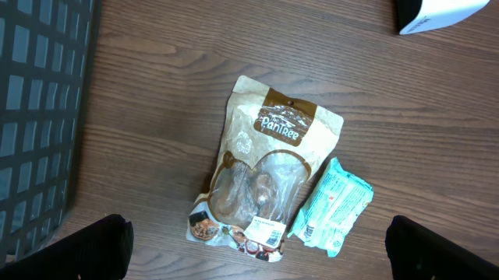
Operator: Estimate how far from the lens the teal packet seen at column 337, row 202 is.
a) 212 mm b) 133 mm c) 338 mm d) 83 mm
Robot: c
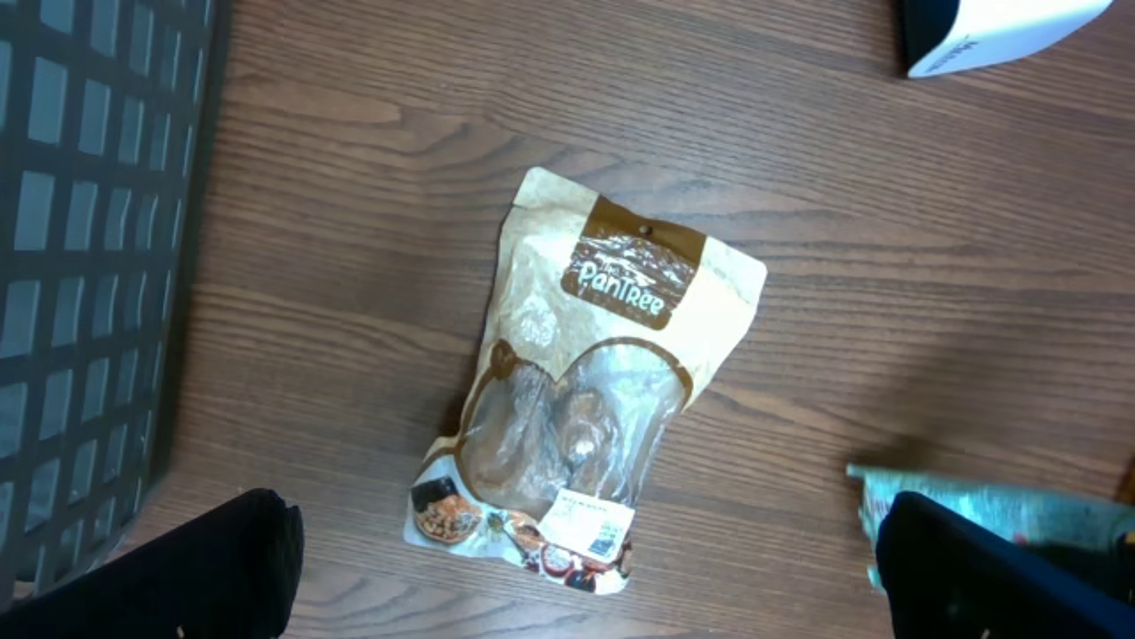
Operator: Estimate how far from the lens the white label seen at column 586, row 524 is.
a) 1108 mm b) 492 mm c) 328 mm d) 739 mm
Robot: c
